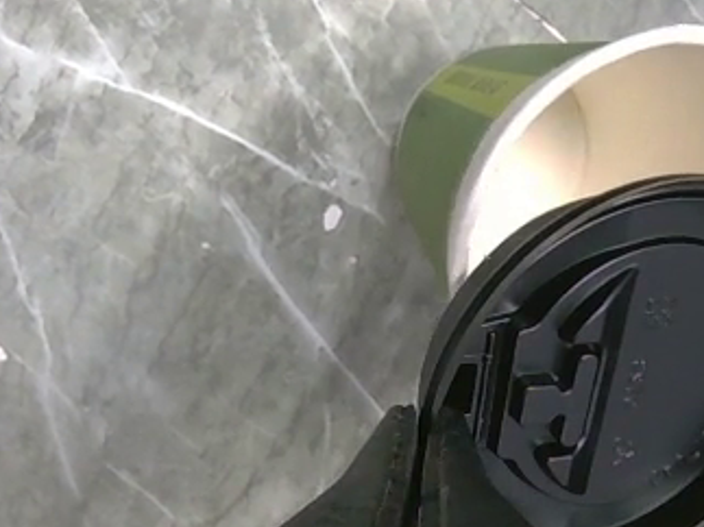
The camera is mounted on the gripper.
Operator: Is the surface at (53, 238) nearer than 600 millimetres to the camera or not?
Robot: yes
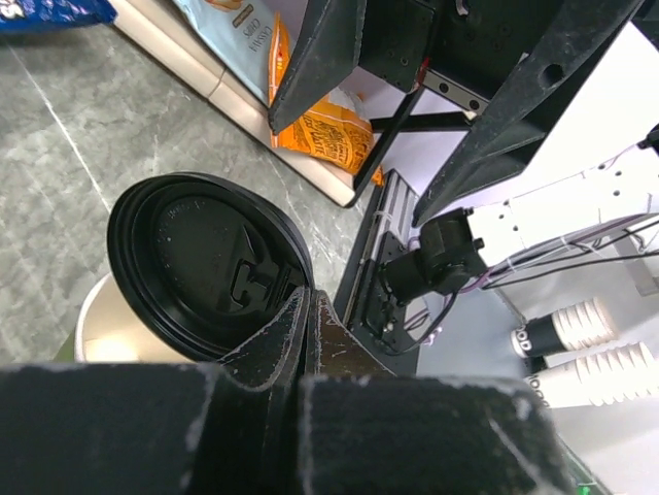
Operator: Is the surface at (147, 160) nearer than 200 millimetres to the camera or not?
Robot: no
